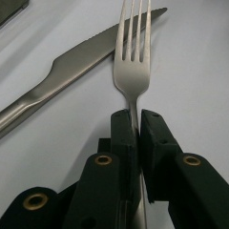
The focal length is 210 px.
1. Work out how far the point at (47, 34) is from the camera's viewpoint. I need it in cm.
14.8 centimetres
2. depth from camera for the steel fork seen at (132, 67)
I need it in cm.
13.6 centimetres
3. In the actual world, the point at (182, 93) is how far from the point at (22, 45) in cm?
11.2 centimetres
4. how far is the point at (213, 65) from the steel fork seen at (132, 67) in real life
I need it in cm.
6.1 centimetres
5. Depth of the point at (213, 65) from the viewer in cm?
14.8 centimetres
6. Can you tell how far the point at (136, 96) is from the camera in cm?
12.8 centimetres
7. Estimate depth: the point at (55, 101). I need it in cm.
12.2 centimetres
